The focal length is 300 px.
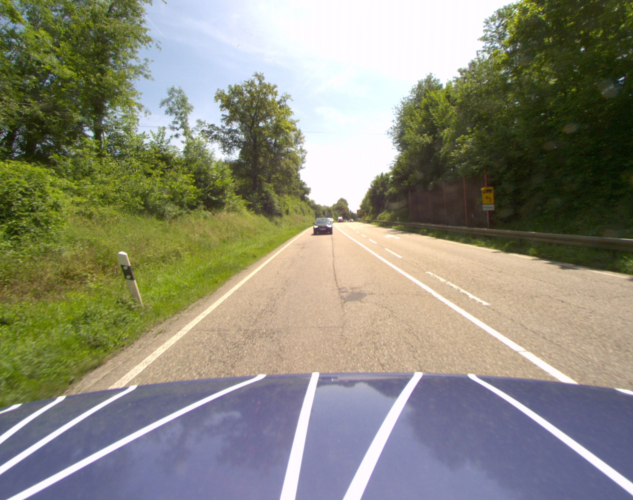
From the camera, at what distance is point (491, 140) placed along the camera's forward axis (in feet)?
62.4

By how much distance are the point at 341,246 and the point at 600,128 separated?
38.7ft

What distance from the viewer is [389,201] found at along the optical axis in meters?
69.0

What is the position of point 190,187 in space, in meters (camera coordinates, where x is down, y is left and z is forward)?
(-4.01, 8.03, 19.02)

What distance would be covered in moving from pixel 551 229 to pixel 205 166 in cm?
1910

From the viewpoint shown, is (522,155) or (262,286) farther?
(522,155)

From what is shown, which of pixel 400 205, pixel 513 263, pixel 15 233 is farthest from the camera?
pixel 400 205

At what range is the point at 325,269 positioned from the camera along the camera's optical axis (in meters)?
9.64

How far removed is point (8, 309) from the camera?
496 centimetres

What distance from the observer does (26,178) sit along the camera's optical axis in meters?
7.28

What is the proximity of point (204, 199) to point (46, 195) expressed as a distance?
1338cm

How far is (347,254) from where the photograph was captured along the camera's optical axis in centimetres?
1282

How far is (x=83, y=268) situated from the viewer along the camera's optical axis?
7282mm

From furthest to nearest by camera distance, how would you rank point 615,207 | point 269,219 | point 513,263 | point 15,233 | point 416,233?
point 269,219, point 416,233, point 615,207, point 513,263, point 15,233

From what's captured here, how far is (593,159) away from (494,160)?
711cm

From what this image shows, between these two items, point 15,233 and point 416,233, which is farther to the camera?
point 416,233

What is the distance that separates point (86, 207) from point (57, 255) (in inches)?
155

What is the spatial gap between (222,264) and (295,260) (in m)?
3.15

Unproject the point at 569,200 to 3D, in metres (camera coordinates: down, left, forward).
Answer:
(-2.36, -11.91, 14.20)

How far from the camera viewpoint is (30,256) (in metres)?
6.22

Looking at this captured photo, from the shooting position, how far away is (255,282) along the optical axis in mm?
8178

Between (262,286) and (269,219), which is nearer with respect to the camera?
(262,286)

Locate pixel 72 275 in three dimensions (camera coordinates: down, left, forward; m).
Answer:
(0.56, 5.43, 6.83)
